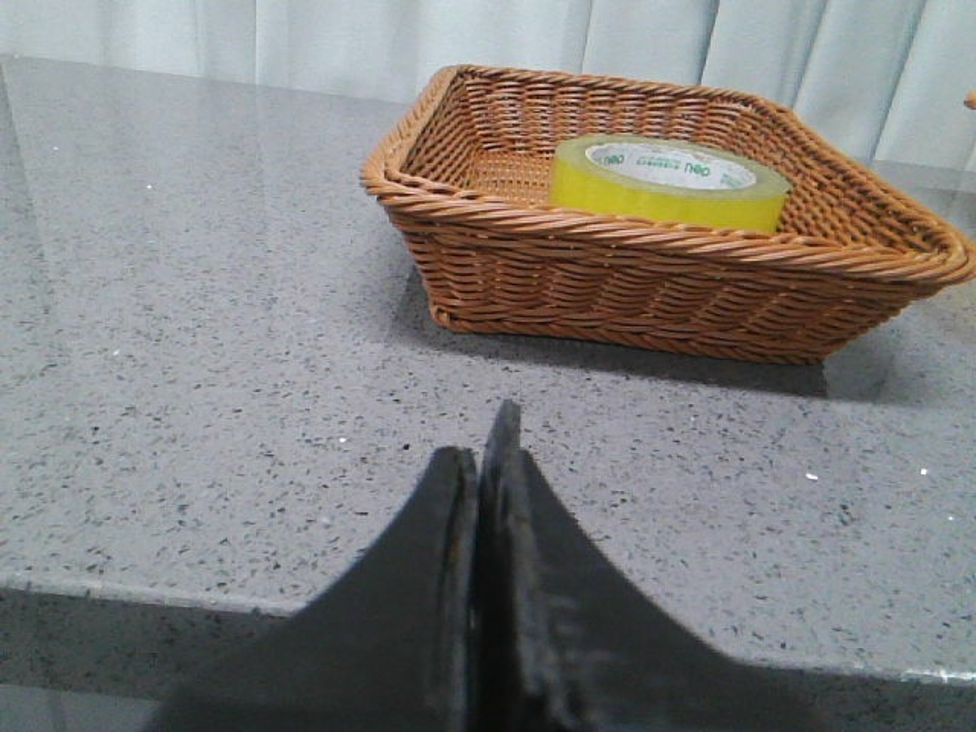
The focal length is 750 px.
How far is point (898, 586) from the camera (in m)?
0.214
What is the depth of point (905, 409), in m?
0.306
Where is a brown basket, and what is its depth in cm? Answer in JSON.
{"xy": [510, 263], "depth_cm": 28.3}
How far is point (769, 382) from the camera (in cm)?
31.4
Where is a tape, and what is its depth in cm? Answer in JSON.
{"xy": [604, 174], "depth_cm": 33.0}
